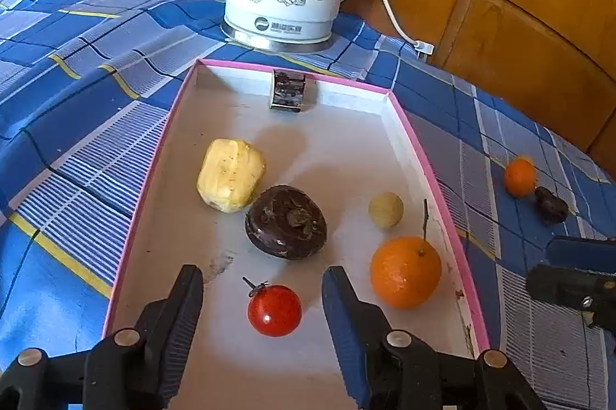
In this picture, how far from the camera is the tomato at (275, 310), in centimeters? It's roughly 14.4 cm from the lens.
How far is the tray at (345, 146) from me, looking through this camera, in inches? About 10.7 in from the camera.
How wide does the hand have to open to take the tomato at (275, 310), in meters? My estimate is 0.026 m.
